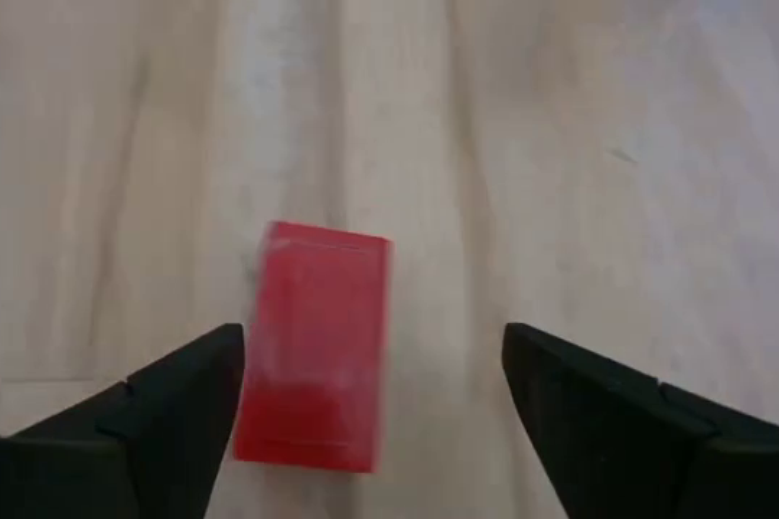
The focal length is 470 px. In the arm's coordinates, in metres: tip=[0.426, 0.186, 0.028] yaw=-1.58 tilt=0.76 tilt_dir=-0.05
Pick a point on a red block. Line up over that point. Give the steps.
Red block: at (313, 346)
Going straight down, the gripper lands at: (368, 346)
Offset right in the picture ≈ -0.014 m
Offset up in the picture ≈ 0.000 m
Picture right, in the arm's axes = (cos(yaw), sin(yaw)) = (cos(-1.58), sin(-1.58)) = (-0.009, -1.000)
Picture up, in the arm's axes = (-sin(yaw), cos(yaw)) = (1.000, -0.009)
Move = offset right × picture right + offset up × picture up = -0.014 × (-0.009, -1.000) + 0.000 × (1.000, -0.009) = (0.000, 0.014) m
Target = tip + move = (0.426, 0.186) + (0.000, 0.014) = (0.426, 0.200) m
Length of the move = √(0.000² + 0.014²) = 0.014 m
Lined up to begin with (within 0.02 m)? 0.014 < 0.02, so yes
